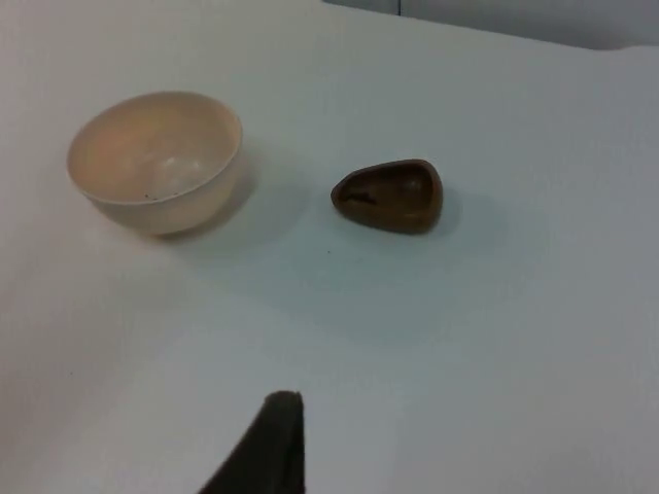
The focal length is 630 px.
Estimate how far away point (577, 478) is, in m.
0.383
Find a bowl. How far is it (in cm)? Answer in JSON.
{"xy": [151, 162], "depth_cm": 59.0}
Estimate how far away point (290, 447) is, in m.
0.094
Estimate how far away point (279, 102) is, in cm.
66.6
